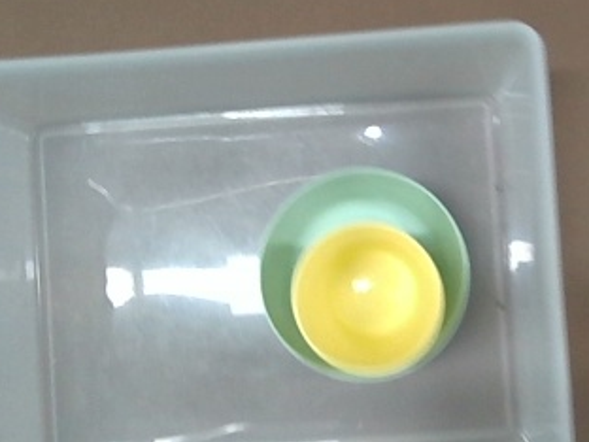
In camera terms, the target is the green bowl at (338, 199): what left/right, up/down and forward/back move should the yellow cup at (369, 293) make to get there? left: 2.0 centimetres / up: 5.3 centimetres / forward: 5.1 centimetres
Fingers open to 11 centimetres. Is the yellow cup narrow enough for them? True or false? true
